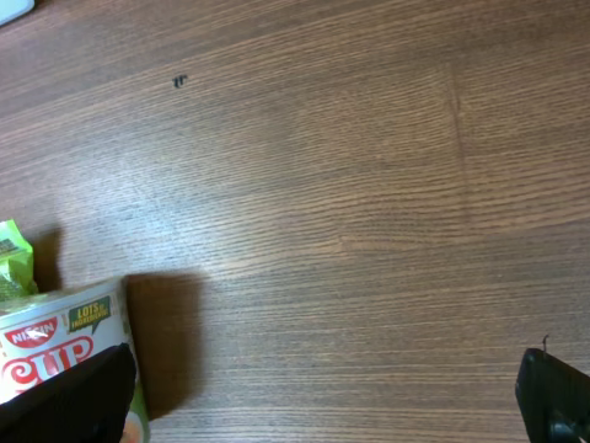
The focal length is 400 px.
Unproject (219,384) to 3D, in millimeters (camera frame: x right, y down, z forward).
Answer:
(-49, 107, 266)

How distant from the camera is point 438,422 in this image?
22.2 centimetres

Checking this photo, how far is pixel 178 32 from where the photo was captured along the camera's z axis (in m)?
0.277

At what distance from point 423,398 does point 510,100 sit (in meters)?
0.175

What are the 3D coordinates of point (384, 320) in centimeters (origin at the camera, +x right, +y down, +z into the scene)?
(5.3, 5.8, 23.2)

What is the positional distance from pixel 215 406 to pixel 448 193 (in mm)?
201

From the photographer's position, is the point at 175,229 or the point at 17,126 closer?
the point at 175,229

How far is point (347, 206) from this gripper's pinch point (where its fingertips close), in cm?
15.3

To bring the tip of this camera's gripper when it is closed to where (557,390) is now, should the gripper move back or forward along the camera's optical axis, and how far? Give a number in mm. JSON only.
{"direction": "back", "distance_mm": 20}

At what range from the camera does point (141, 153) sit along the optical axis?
286 millimetres

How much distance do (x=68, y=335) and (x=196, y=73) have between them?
17.7 centimetres

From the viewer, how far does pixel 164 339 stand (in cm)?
27.9

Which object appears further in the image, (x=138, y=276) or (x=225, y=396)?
(x=138, y=276)

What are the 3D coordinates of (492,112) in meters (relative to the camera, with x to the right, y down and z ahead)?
(0.110, -0.061, 0.214)

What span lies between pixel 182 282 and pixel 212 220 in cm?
4.7

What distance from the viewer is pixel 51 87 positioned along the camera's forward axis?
0.312m

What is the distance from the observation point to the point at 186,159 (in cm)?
27.4

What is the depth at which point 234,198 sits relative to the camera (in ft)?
0.864

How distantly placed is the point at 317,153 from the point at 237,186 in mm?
57

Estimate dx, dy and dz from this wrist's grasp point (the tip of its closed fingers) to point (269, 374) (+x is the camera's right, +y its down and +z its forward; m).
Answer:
(-0.023, 0.062, 0.160)

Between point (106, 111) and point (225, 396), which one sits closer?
point (225, 396)

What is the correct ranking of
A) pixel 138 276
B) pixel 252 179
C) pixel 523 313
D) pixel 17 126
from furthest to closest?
pixel 17 126 > pixel 138 276 > pixel 252 179 > pixel 523 313

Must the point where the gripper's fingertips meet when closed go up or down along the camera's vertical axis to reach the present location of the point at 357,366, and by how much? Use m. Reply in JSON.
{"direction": "down", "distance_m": 0.052}

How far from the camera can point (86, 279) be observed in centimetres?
30.0

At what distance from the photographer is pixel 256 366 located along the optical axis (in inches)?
10.13

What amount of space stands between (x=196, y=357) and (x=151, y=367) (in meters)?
0.036

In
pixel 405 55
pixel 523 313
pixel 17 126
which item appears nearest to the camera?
pixel 523 313
